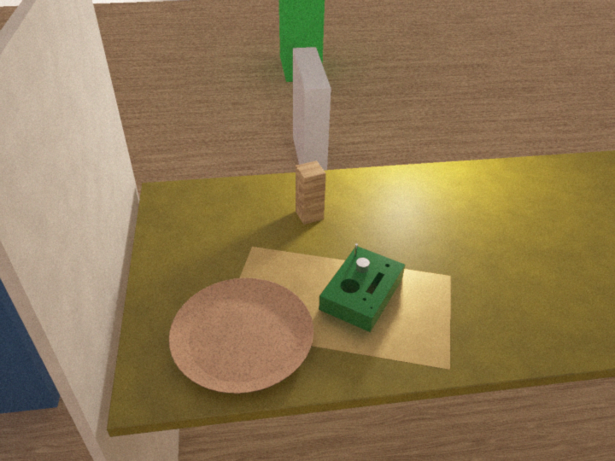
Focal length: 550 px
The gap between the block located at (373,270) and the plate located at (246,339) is 0.03 m.
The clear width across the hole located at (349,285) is 0.04 m.
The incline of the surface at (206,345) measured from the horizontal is 0°.
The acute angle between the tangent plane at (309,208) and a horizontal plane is 90°.
